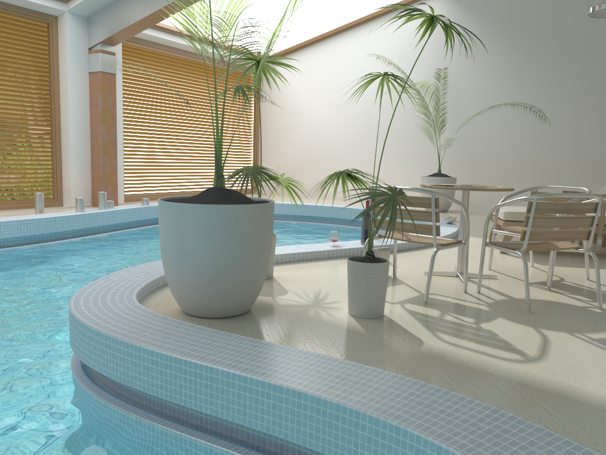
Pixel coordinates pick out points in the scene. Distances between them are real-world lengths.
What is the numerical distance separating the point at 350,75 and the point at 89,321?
9977mm

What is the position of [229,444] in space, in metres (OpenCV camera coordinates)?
(-0.29, 0.87, 2.10)

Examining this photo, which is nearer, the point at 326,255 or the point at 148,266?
the point at 148,266

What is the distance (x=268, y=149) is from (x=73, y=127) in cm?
529

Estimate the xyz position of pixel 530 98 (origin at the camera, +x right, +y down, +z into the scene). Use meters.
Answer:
(4.19, -2.37, 9.66)

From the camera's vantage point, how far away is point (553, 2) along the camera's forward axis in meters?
9.32

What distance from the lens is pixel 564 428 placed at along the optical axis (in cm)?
180

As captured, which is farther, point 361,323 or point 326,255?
point 326,255

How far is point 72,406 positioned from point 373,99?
992 cm

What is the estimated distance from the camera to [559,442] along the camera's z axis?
1.56 meters

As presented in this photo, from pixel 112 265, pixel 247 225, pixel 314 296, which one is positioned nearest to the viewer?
pixel 247 225

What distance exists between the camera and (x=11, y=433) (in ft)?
7.04

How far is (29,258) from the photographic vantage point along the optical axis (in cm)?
570

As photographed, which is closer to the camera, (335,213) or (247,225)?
(247,225)

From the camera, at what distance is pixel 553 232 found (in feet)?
10.8

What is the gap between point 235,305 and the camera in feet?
9.48

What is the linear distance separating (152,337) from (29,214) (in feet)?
20.1

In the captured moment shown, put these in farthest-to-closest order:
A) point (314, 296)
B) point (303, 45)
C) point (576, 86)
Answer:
point (303, 45)
point (576, 86)
point (314, 296)

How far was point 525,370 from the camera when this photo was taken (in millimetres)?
2302

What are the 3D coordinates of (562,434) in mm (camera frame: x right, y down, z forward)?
(870, 694, 1760)

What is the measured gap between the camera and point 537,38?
9512 mm

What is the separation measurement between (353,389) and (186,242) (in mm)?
1272

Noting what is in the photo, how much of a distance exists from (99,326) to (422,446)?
5.30 feet
